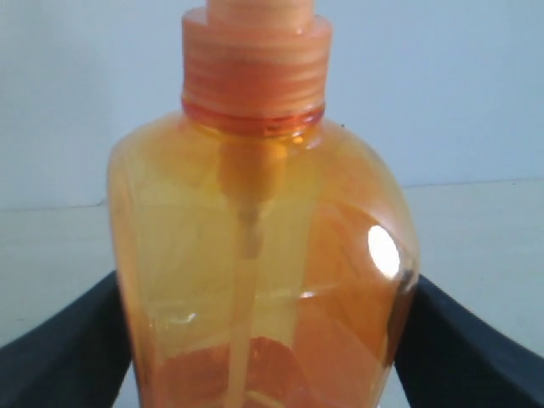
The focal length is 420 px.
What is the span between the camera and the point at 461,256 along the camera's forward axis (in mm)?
381

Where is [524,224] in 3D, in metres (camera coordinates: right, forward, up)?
(0.254, 0.423, -0.039)

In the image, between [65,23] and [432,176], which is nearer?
[65,23]

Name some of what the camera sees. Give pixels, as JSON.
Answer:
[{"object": "translucent bottle", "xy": [258, 246]}]

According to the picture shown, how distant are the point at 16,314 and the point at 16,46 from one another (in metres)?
0.223

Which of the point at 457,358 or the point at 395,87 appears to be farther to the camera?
the point at 395,87

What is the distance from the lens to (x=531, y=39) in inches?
16.33

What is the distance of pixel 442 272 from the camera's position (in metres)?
0.362

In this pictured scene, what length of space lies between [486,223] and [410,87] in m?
0.157

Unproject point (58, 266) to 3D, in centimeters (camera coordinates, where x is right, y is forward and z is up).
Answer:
(-18.5, 36.7, -7.0)

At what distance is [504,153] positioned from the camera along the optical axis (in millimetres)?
480

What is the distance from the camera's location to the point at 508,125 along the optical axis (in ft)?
1.515

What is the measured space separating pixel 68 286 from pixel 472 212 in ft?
1.285

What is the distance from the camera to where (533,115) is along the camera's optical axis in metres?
0.459

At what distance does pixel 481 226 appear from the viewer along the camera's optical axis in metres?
0.420

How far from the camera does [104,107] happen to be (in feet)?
1.307

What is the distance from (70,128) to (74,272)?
0.450 ft

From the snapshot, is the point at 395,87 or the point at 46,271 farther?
the point at 395,87
